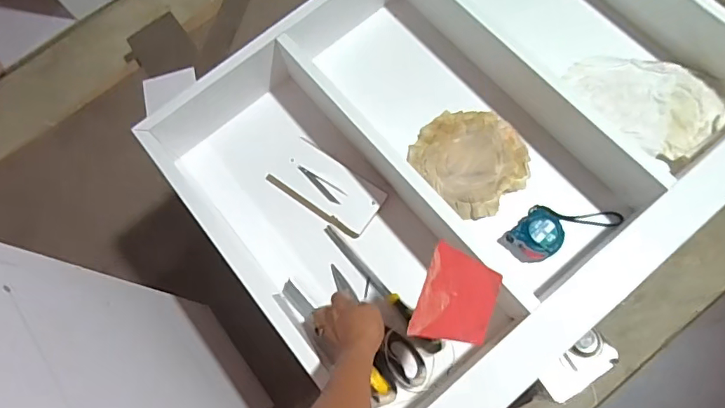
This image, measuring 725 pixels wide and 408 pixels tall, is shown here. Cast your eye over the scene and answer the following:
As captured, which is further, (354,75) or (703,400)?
(703,400)

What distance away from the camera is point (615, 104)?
2.713 ft

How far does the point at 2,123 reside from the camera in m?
1.62

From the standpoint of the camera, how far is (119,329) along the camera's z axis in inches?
28.24

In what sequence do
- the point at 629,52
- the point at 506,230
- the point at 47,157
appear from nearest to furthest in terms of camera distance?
the point at 506,230 → the point at 629,52 → the point at 47,157

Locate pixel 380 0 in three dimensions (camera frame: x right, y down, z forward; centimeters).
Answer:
(3.2, -36.8, 90.8)

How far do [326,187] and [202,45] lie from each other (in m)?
0.91

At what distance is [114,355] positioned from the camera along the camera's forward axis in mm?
651

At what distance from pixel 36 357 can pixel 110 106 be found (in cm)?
109.7

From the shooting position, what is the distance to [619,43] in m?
0.90

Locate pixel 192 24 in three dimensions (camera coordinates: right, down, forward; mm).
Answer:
(-511, -538, 1509)

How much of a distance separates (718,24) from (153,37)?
139.0cm

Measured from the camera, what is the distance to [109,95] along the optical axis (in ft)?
4.71

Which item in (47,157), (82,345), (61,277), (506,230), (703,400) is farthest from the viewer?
(47,157)

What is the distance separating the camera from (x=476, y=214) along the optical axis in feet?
2.62

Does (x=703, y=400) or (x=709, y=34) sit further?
(x=703, y=400)

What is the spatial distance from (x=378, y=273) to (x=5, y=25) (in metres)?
1.59

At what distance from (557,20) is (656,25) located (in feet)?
0.55

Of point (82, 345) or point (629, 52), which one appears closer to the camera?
point (82, 345)

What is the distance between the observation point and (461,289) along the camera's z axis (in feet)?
1.88

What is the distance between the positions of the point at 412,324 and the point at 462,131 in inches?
15.69

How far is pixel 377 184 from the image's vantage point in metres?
0.82

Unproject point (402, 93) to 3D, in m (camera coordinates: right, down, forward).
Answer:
(0.072, -0.197, 0.897)
